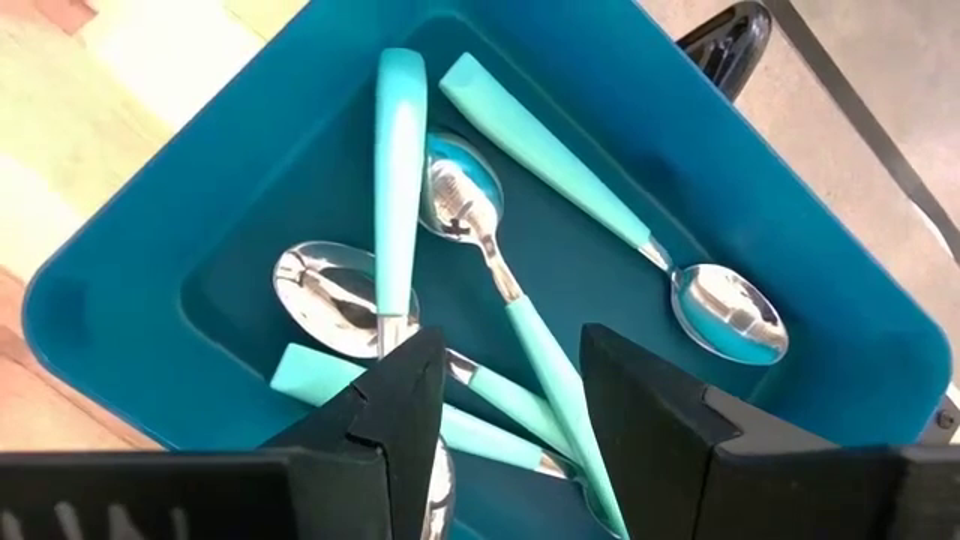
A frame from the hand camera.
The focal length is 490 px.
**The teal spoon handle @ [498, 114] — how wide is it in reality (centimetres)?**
1.6cm

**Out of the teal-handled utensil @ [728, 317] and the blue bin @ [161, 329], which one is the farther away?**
the teal-handled utensil

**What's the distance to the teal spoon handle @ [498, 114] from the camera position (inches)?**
7.6in

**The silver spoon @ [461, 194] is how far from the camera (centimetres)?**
19.5cm

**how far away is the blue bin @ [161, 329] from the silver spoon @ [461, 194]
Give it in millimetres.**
119mm

